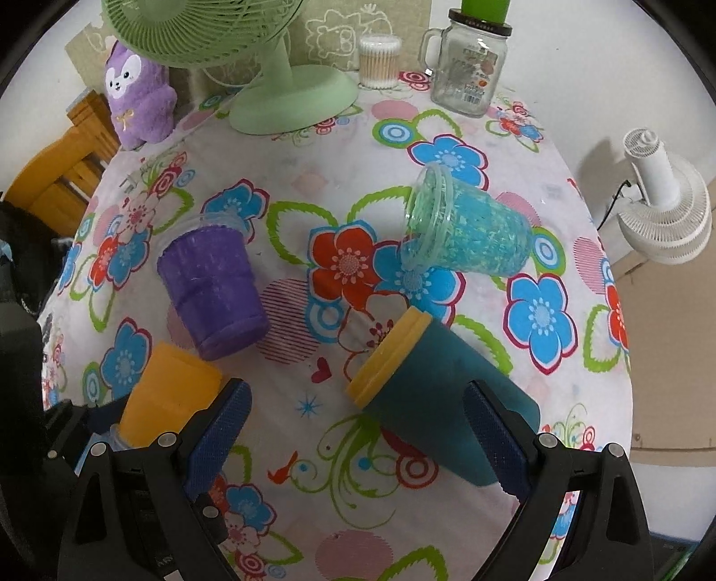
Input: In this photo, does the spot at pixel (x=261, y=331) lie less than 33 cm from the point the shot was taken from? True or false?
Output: True.
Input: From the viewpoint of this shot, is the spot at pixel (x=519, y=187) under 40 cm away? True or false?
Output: True.
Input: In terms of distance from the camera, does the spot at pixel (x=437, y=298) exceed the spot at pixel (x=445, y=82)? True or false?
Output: False.
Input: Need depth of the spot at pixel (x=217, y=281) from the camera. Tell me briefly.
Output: The spot at pixel (x=217, y=281) has a depth from the camera of 15.0 cm.
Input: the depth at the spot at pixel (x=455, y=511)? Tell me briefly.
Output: The spot at pixel (x=455, y=511) lies at roughly 14.8 cm from the camera.
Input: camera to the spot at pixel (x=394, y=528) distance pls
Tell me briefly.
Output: The spot at pixel (x=394, y=528) sits 14.7 cm from the camera.
